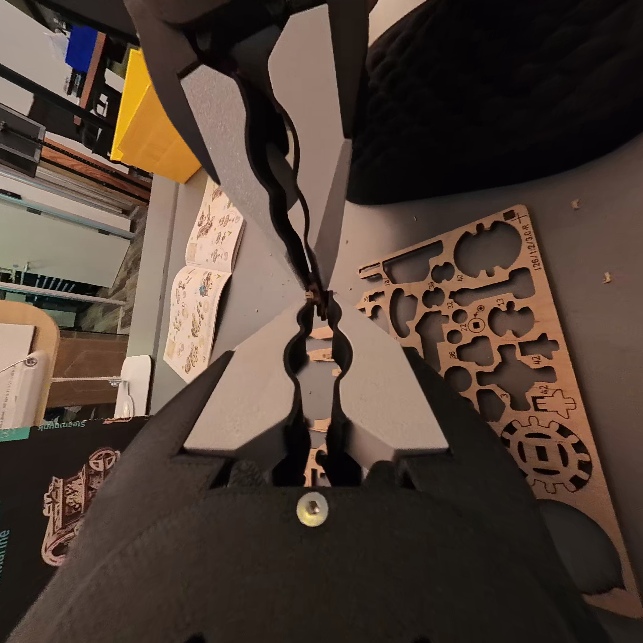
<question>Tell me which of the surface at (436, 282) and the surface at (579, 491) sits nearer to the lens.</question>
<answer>The surface at (579, 491).</answer>
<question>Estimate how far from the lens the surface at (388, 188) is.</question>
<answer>177 millimetres.</answer>
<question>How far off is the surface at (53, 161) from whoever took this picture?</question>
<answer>1821 millimetres.</answer>
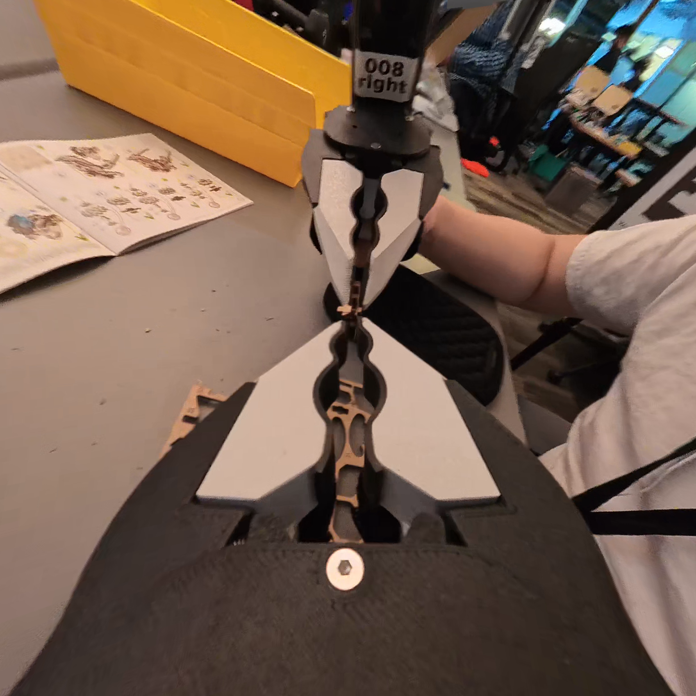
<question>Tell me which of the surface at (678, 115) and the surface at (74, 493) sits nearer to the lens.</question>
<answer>The surface at (74, 493).</answer>
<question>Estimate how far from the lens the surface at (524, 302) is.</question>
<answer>405 millimetres.</answer>
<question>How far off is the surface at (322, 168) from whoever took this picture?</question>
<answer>195 millimetres.</answer>
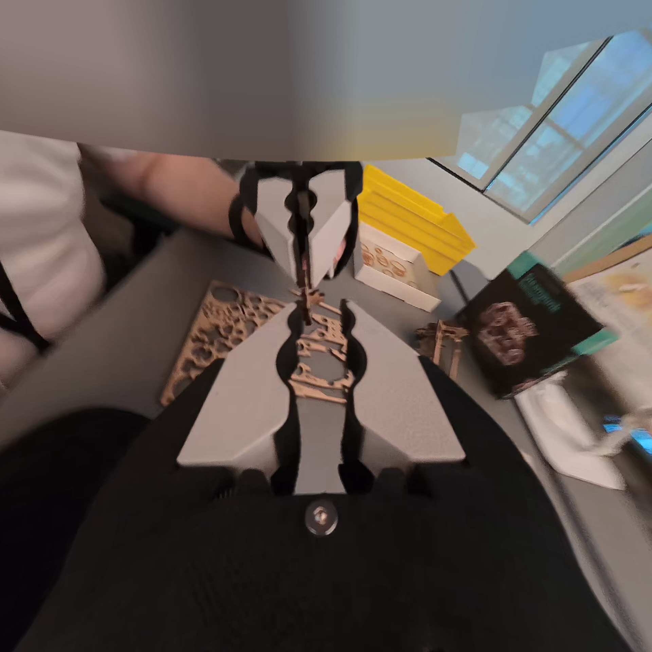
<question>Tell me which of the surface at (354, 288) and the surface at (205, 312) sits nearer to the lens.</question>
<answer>The surface at (205, 312).</answer>
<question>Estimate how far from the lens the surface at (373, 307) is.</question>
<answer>460 millimetres.</answer>
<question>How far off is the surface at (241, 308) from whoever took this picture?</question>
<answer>322 millimetres.</answer>
